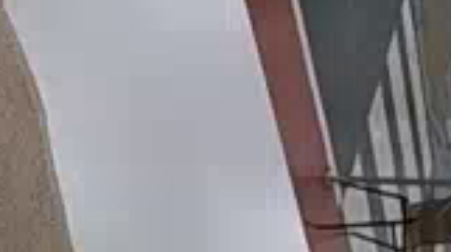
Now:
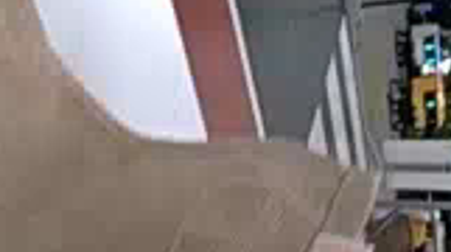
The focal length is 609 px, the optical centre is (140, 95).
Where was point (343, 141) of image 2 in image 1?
[404, 119]
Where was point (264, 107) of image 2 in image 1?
[323, 85]
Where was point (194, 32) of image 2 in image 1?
[250, 7]
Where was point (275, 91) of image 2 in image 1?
[334, 67]
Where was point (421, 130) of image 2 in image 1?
out of view
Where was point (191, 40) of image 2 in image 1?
[248, 15]
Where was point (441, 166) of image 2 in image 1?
out of view
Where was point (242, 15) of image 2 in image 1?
out of view
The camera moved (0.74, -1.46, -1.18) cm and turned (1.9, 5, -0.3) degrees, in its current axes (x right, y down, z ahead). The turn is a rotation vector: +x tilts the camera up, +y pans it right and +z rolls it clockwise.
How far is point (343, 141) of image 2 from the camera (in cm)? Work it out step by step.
Match in image 1: (404, 119)
Lens distortion: small
Corrected for the turn = (404, 119) rotated by (-1.9, -5, 0.3) degrees = (343, 139)
Shift in y = 139 - 141 = -2 px, too small to triangulate
Estimated depth ≈ 570.1 cm
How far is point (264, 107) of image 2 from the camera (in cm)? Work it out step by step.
Match in image 1: (323, 85)
Lens distortion: small
Corrected for the turn = (323, 85) rotated by (-1.9, -5, 0.3) degrees = (266, 106)
Shift in x = 266 - 264 = 2 px, too small to triangulate
Estimated depth ≈ 367.3 cm
